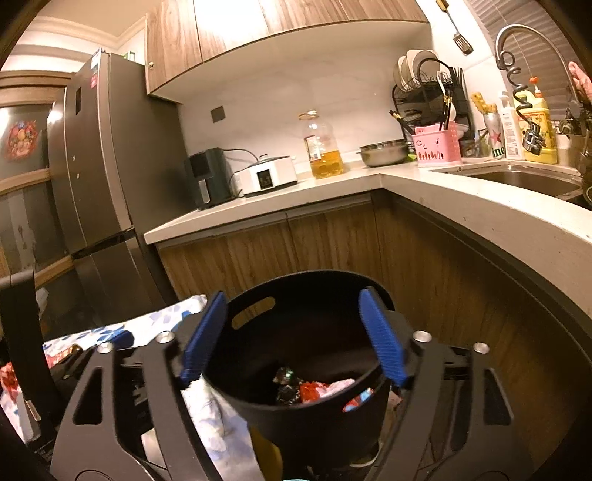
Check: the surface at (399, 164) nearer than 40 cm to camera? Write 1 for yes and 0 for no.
0
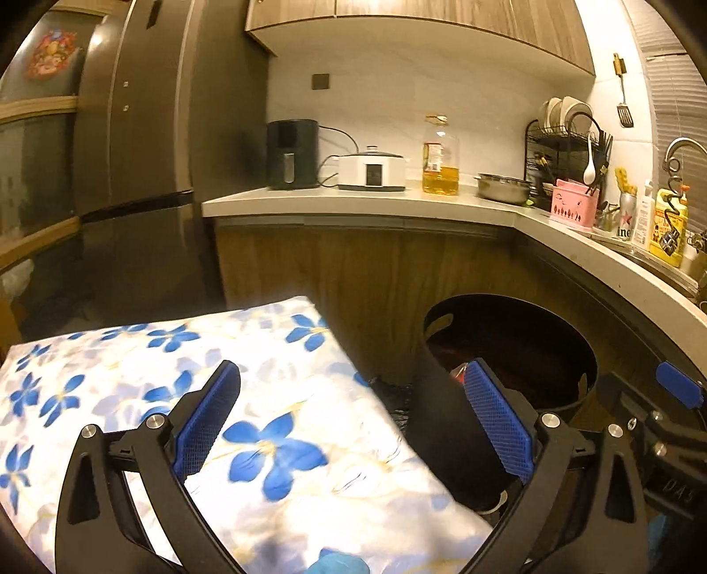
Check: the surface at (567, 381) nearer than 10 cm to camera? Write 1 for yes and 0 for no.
0
